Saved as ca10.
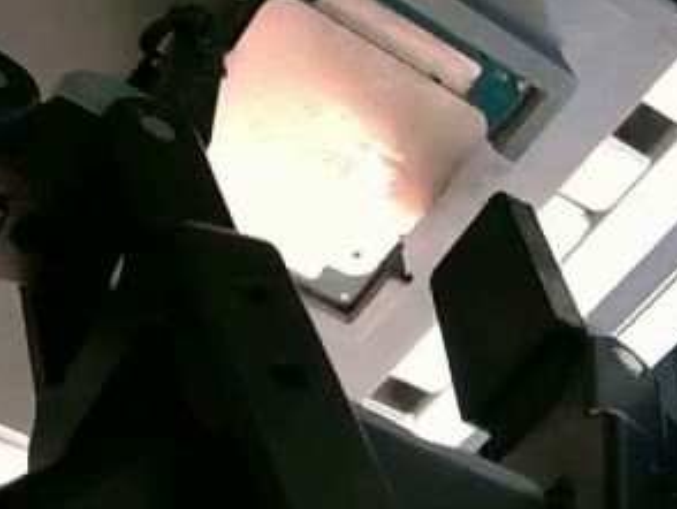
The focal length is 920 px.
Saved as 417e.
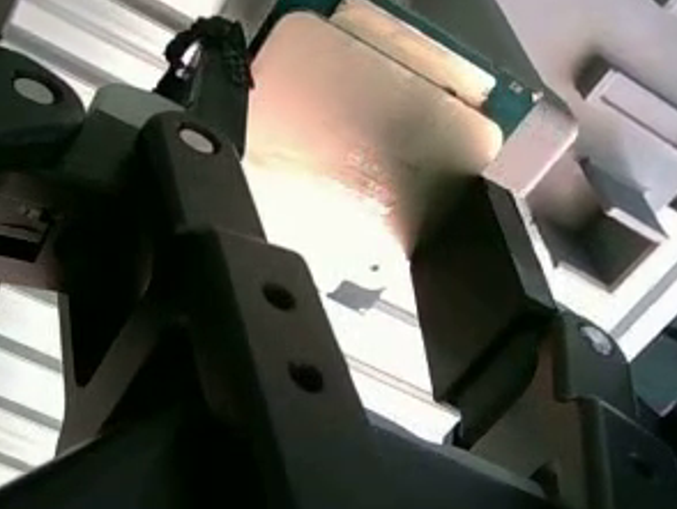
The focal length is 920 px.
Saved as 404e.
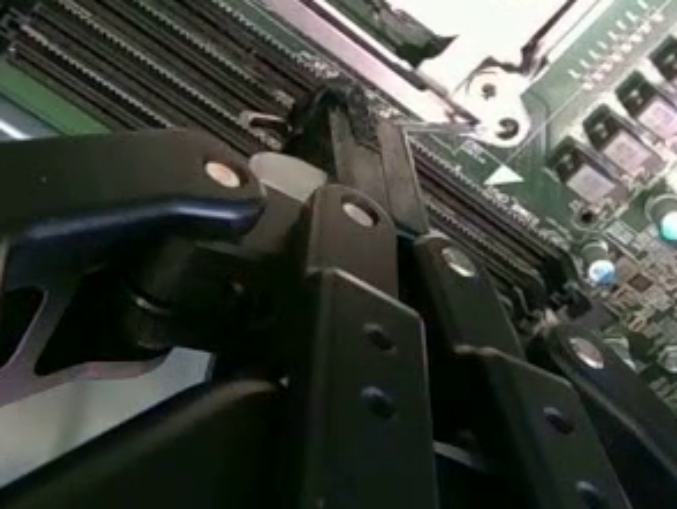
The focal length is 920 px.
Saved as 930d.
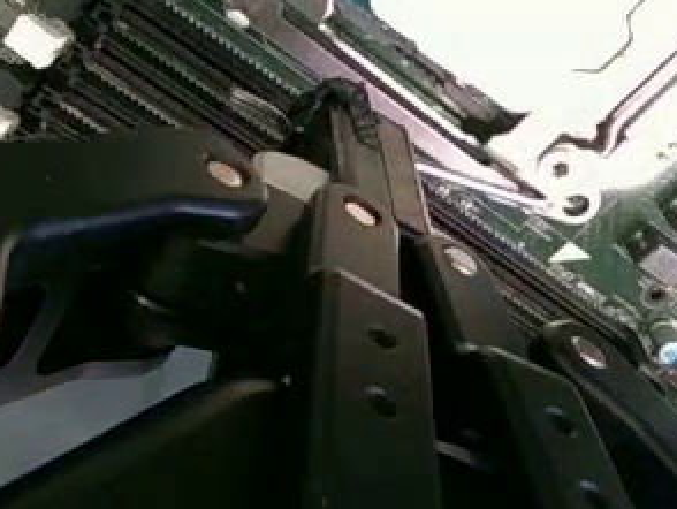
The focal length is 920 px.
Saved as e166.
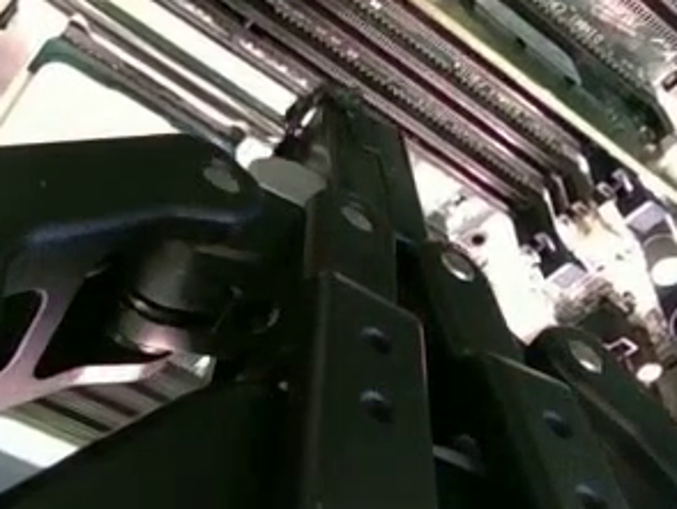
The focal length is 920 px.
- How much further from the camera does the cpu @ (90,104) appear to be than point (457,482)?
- 3.0 in
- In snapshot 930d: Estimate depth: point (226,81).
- 6.7 in
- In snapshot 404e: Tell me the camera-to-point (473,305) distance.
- 4.7 in
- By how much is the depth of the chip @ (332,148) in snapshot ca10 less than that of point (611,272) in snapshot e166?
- 2.6 in
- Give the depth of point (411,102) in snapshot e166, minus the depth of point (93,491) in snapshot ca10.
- 4.3 in
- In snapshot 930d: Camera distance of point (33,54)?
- 5.9 in
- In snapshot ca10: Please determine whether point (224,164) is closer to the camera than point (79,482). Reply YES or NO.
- NO
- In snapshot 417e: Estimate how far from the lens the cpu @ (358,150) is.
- 6.0 in
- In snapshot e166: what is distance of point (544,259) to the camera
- 7.4 in
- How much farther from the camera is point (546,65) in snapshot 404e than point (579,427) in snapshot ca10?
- 3.3 in
